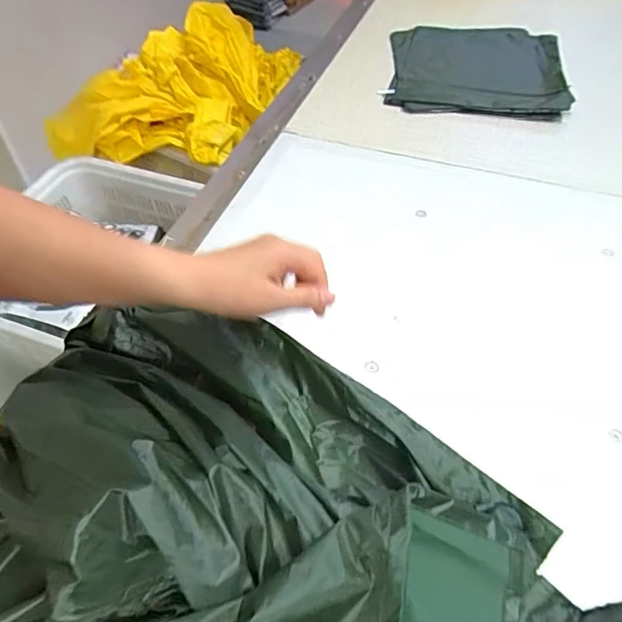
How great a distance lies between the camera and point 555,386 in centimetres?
78.8

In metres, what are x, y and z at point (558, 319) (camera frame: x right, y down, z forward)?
(0.379, 0.013, 0.764)

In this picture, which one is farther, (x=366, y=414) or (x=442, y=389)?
(x=442, y=389)

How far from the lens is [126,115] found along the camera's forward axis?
1.332m

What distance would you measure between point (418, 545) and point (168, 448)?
192 mm

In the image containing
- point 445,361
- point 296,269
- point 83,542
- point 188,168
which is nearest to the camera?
point 83,542

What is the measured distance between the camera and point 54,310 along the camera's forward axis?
118.2 centimetres

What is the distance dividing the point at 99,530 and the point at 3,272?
18.5cm

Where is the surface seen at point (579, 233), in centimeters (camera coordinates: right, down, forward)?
(37.9, -10.9, 70.2)

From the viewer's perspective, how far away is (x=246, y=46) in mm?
1442

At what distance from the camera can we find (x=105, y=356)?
449 mm

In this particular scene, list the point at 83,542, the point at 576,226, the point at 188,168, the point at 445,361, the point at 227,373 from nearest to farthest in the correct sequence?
the point at 83,542 → the point at 227,373 → the point at 576,226 → the point at 445,361 → the point at 188,168

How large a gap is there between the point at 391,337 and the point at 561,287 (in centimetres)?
27.7

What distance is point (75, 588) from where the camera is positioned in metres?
0.291

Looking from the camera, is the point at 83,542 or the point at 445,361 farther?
the point at 445,361

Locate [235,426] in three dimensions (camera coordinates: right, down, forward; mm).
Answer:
(-60, 92, 398)

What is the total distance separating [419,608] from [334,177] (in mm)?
555

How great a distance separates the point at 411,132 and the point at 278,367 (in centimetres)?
55.0

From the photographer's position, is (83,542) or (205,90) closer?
(83,542)

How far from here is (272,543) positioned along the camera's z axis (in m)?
0.354

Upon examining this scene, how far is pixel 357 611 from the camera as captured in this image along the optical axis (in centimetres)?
32.1

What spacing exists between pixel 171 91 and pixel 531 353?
1.129 meters

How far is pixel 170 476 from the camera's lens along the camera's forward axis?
349 millimetres
